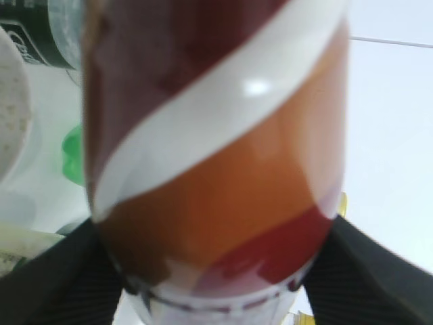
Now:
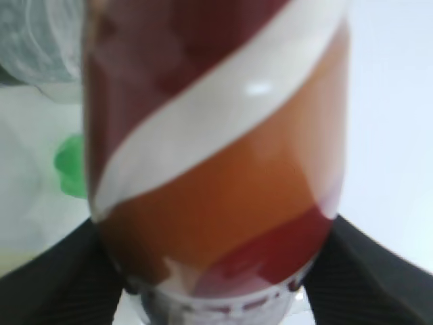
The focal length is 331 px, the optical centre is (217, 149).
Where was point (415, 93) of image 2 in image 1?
[417, 151]
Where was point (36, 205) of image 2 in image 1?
[38, 186]
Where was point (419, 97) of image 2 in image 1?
[420, 156]
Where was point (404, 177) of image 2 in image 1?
[392, 229]
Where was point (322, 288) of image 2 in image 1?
on the gripper
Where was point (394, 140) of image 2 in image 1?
[389, 192]
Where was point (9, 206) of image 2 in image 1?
[14, 183]
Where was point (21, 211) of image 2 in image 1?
[24, 190]
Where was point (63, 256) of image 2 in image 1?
on the gripper
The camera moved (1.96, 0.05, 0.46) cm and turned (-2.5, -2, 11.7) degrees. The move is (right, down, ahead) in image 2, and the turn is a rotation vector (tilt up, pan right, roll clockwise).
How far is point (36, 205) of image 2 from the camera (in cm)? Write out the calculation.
Match in image 1: (38, 186)
Lens distortion: small
Corrected for the turn = (38, 186) rotated by (2.5, 2, -11.7) degrees = (63, 204)
Shift in x = 63 - 36 = 27 px
Pixels from centre = 63 - 217 = -154 px
Depth = (focal length * move right - pixels from centre * move ahead) / shift = (331 * 1.96 - (-154) * 0.46) / 27 = (648.76 - (-70.84)) / 27 = 719.6 / 27 = 26.7 cm
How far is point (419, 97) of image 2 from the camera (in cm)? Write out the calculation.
Match in image 1: (420, 156)
Lens distortion: small
Corrected for the turn = (420, 156) rotated by (2.5, 2, -11.7) degrees = (432, 98)
Shift in x = 432 - 419 = 13 px
Pixels from centre = 432 - 217 = 215 px
Depth = (focal length * move right - pixels from centre * move ahead) / shift = (331 * 1.96 - 215 * 0.46) / 13 = (648.76 - 98.9) / 13 = 549.86 / 13 = 42.3 cm
